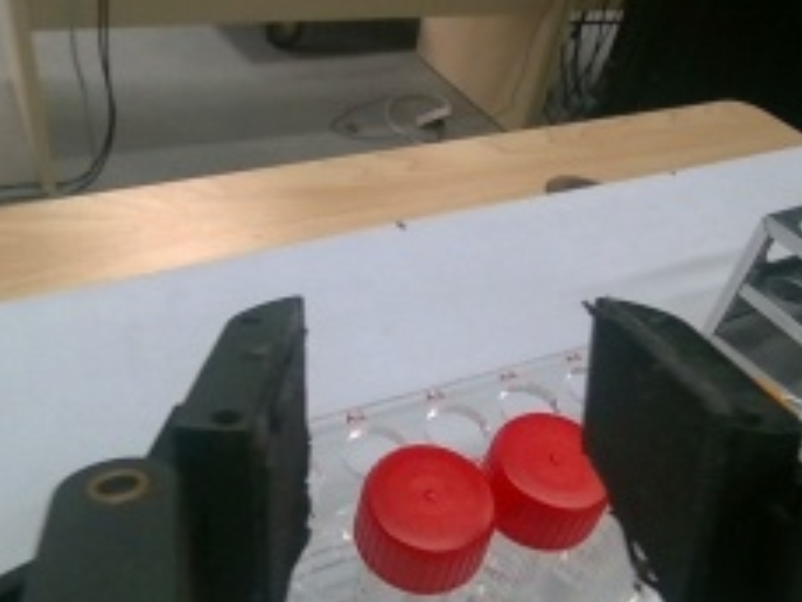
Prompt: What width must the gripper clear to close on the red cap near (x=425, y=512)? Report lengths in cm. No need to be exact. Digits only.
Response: 2

